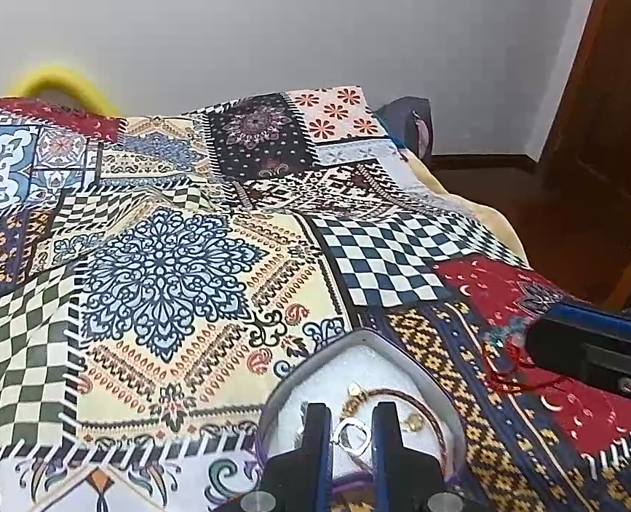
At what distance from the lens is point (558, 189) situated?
74.86 inches

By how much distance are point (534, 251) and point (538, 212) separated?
0.316m

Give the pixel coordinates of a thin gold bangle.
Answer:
(431,408)

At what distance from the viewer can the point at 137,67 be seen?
116.0 cm

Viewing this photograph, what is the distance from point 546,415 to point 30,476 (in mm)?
286

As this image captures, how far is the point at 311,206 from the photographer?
1.769 feet

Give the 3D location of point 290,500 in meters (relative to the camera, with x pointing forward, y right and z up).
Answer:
(0.080, -0.006, -0.048)

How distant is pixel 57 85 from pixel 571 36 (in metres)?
2.029

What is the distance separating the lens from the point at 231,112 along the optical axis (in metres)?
0.738

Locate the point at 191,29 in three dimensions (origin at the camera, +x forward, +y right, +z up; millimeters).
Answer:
(1157, -369, 667)

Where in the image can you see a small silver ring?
(352, 435)

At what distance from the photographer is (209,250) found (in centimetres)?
30.4

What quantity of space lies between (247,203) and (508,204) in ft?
5.129

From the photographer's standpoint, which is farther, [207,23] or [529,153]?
[529,153]

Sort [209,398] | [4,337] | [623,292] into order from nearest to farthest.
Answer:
[209,398] < [4,337] < [623,292]

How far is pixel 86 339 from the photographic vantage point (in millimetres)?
243

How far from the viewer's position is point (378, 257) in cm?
33.9

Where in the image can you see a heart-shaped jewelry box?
(365, 357)

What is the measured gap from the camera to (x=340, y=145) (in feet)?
2.168

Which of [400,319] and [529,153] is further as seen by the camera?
[529,153]
